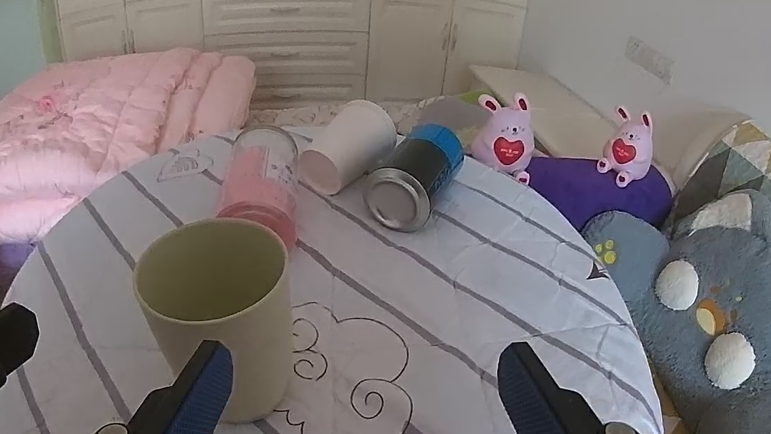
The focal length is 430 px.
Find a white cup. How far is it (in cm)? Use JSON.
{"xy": [361, 135], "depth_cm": 42.0}
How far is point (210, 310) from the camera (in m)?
0.239
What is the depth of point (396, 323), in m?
0.302
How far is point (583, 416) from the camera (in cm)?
7.6
